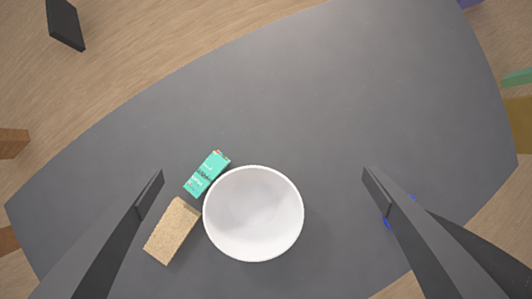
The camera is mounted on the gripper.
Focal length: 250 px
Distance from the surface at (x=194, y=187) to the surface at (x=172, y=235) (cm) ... 12.3 cm
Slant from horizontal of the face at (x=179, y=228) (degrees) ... 0°
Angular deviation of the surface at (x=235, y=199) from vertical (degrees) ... 90°
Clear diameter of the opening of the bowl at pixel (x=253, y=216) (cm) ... 16.1 cm
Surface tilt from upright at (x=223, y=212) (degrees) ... 31°
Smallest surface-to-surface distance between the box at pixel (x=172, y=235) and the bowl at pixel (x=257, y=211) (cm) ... 3.5 cm
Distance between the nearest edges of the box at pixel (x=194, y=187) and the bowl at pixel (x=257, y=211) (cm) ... 1.0 cm
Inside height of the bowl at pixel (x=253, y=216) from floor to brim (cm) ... 8.2 cm
